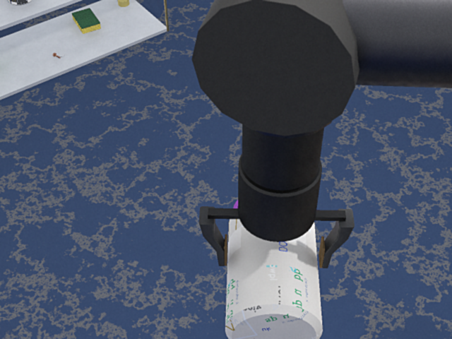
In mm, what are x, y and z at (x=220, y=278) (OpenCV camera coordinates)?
(-13, 278, 1750)

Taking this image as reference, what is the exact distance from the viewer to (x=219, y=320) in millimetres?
1664

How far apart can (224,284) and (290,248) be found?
3.677 ft

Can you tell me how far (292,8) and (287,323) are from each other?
313 mm

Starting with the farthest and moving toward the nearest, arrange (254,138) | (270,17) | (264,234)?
(264,234), (254,138), (270,17)

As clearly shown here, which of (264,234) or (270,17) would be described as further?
(264,234)

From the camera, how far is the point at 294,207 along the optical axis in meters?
0.556

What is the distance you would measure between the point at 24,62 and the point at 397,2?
2.134m

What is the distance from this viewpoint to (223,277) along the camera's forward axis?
1.752 metres

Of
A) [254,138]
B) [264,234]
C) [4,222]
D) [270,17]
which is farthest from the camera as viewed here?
[4,222]

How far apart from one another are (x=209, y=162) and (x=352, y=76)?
162.7 cm

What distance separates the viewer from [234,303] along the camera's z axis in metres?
0.616

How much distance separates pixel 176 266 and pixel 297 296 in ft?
3.924

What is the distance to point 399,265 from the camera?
1771mm

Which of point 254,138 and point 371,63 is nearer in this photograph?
point 371,63

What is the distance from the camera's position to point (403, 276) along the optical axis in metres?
1.747

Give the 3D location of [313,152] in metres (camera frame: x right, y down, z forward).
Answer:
(0.067, -0.013, 0.524)

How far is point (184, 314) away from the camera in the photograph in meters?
1.678

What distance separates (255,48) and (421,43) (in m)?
0.098

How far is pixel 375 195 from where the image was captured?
76.26 inches

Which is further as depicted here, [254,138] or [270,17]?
[254,138]

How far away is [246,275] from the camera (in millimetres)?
625

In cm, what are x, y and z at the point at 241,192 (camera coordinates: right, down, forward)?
(1.3, 1.9, 57.3)
